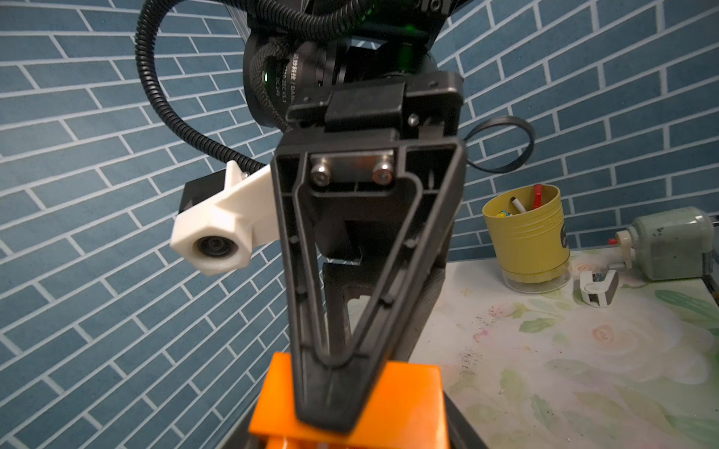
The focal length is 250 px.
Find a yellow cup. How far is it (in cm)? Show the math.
Pixel: (525, 229)
Edge pixels: (519, 188), (536, 284)
Apparent size = sqrt((536 - 519)^2 + (284 - 188)^2) = 97 px
Real size ≈ 17.8 cm
Distance from the camera = focal length * real size / apparent size = 250 * 17.8 / 97 = 45.9 cm
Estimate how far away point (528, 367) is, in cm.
35.9
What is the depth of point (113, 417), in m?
0.428
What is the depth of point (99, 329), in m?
0.433
